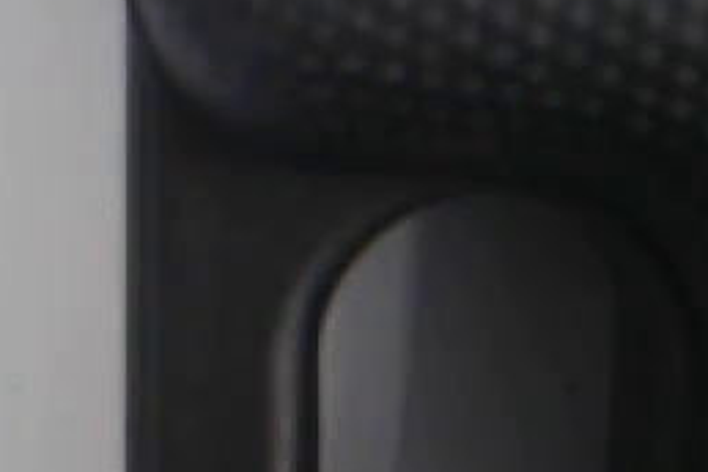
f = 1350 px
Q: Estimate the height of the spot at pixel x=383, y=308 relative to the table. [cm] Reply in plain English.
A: Relative to the table, the height of the spot at pixel x=383, y=308 is 0.0 cm.
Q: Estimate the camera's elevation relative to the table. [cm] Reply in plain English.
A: The lens's height over the table is 13.4 cm.
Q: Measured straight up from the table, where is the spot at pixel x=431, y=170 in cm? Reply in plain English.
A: Measured up from the table, the spot at pixel x=431, y=170 is at 4.0 cm.
